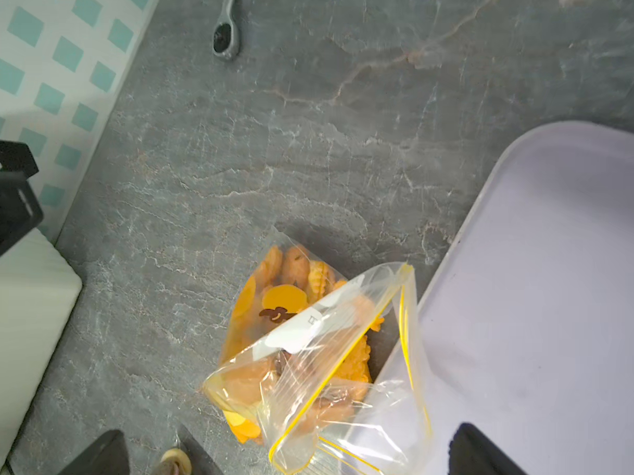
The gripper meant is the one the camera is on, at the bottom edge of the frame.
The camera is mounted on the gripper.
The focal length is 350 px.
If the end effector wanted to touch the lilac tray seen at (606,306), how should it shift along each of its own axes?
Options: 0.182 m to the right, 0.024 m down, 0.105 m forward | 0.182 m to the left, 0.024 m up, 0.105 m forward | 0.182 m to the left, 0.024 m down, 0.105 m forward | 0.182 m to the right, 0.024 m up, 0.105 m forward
0.182 m to the right, 0.024 m down, 0.105 m forward

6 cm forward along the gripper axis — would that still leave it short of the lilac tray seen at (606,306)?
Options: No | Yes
Yes

